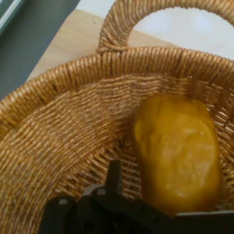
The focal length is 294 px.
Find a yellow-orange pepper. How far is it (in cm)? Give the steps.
Position in the image: (179, 149)
Edges: (137, 158), (219, 147)
Apparent size = √((219 - 137)² + (158 - 147)²) = 83 px
Real size ≈ 5.5 cm
Depth = focal length × real size / apparent size = 294 × 5.5 / 83 = 19.5 cm
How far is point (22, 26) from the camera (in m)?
0.411
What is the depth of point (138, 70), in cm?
20.6
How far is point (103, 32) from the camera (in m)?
0.188
